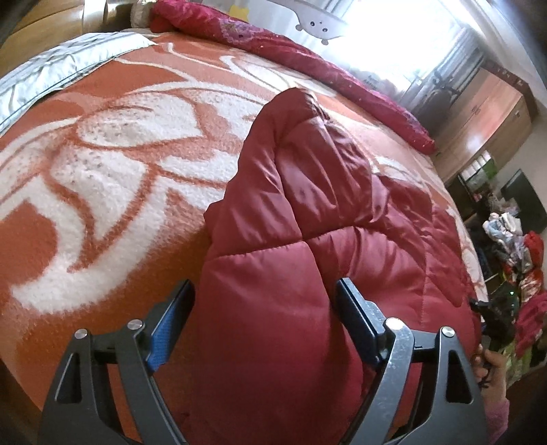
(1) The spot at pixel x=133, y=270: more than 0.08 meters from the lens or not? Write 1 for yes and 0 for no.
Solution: 1
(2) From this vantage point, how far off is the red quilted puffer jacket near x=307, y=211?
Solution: 13.2 centimeters
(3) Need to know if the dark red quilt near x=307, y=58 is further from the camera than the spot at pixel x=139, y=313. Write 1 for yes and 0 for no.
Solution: 1
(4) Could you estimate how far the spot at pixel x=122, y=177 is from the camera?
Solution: 19.0 centimeters
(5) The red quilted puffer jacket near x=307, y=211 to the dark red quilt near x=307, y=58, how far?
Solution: 99.4 centimeters
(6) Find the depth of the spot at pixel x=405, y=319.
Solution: 11.3 centimeters
